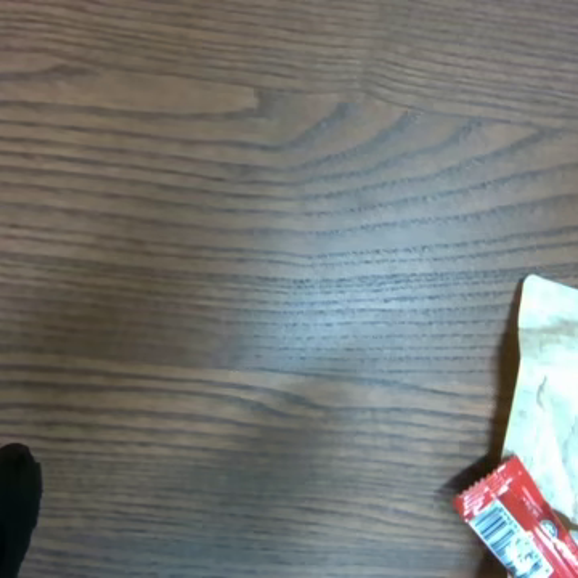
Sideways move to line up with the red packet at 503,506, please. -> Roughly 8.1 centimeters to the right.
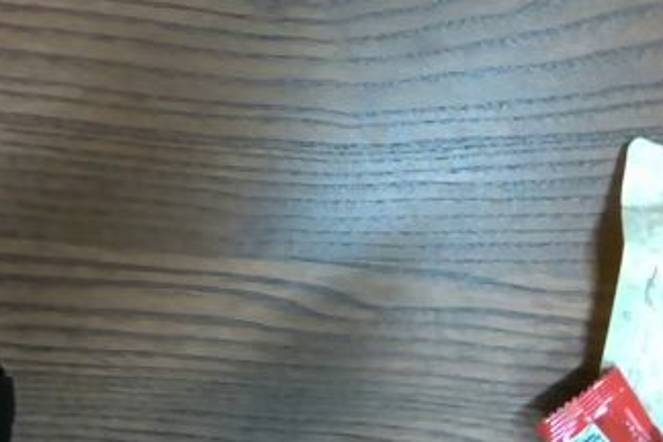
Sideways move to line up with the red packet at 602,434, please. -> Roughly 8.1 centimeters to the right.
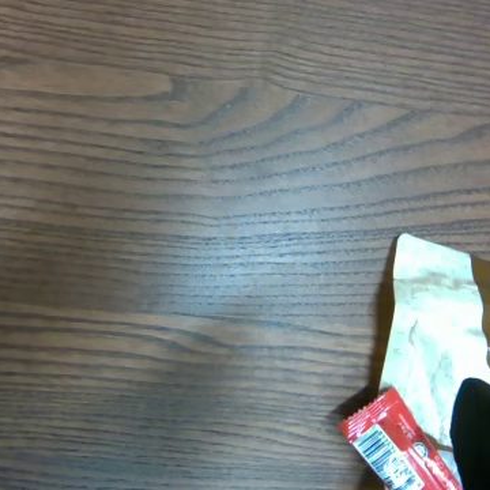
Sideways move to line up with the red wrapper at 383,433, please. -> Roughly 8.2 centimeters to the right.
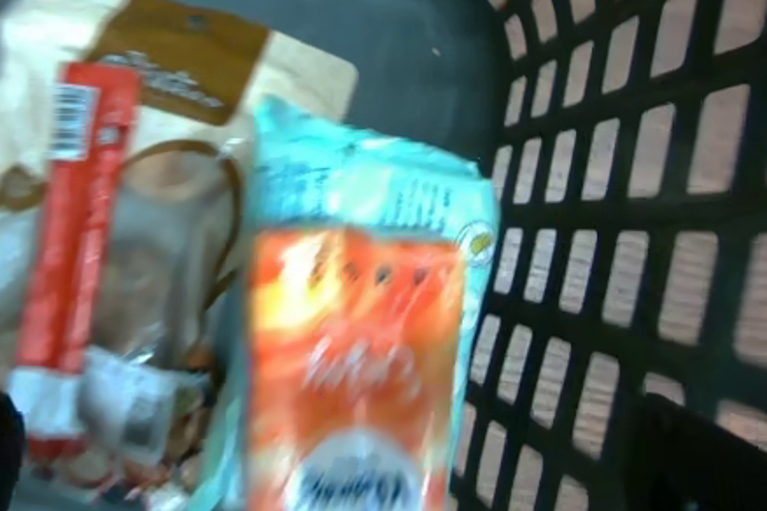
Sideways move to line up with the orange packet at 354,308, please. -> Roughly 1.1 centimeters to the right.
